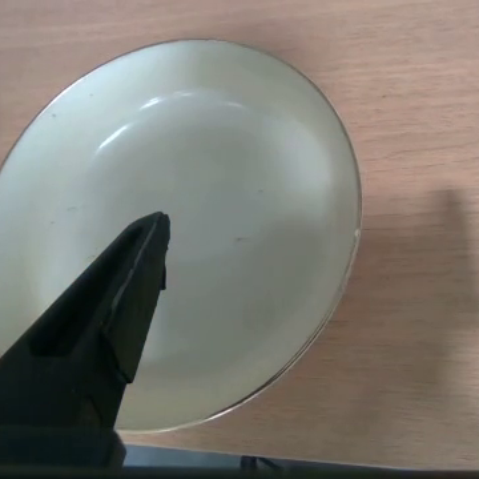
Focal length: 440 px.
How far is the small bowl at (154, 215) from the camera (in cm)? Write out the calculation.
Actual span: about 14.1 cm
Endpoints: (23, 134), (324, 321)
Span in pixels = sqrt((324 - 23)^2 + (321 - 134)^2) = 354 px
Distance from the camera = focal length * actual span / span in pixels = 440 * 14.1 / 354 = 17.5 cm
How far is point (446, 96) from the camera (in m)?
0.19
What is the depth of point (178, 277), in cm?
17.8
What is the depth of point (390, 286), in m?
0.16
